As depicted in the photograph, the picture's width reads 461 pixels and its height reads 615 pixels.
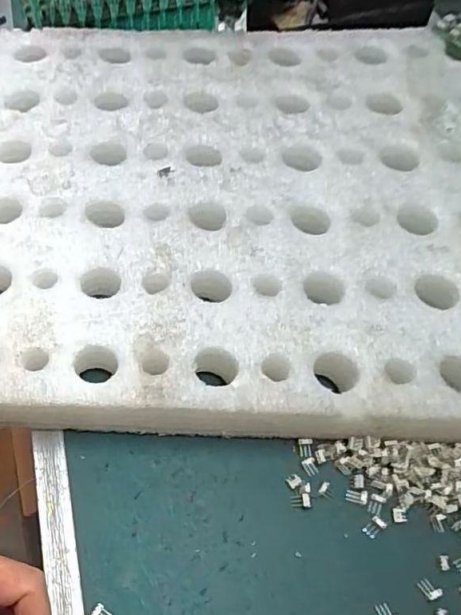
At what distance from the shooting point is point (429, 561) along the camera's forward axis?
10.67 inches

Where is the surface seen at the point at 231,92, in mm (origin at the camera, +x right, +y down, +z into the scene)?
(-13, -155, 464)

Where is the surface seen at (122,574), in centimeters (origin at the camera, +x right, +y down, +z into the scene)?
(-5.7, 14.4, 22.9)

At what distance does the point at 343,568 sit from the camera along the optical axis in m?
0.26

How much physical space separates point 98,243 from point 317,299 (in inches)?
5.67

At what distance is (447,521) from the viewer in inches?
11.32

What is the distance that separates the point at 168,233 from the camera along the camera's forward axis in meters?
0.35

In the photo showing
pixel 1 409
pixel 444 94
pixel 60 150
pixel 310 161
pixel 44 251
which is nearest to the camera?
pixel 1 409

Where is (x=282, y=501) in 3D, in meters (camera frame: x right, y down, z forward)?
(0.029, 0.114, 0.277)

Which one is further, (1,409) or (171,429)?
(171,429)

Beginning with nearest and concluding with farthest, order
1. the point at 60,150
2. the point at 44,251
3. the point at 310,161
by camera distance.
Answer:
the point at 44,251, the point at 60,150, the point at 310,161

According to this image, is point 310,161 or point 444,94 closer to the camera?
point 310,161

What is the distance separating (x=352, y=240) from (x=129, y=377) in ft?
0.59

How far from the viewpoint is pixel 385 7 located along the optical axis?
0.58m

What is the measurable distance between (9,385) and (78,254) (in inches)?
4.16

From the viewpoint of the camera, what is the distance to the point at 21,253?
31.5 cm

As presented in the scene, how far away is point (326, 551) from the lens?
0.26 metres

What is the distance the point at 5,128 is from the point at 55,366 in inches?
8.66

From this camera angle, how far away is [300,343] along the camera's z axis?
0.31 metres

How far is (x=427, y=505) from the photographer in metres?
0.29

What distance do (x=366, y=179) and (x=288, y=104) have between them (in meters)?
0.10

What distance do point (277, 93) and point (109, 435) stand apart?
315 millimetres
